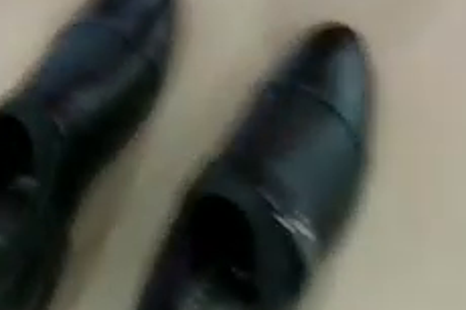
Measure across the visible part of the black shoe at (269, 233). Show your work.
Physical size ≈ 8.0 cm
Edge pixels: (193, 186), (317, 263)
Size in the image = √((317 - 193)² + (263 - 186)²) = 146 px
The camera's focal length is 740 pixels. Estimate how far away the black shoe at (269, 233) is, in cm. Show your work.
Distance from the camera = focal length · physical size / size in the image = 740 · 8.0 / 146 = 40.5 cm
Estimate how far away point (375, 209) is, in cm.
46.9
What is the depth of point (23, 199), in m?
0.424
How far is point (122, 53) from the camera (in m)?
0.459
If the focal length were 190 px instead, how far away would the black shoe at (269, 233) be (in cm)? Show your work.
Distance from the camera = focal length · physical size / size in the image = 190 · 8.0 / 146 = 10.4 cm
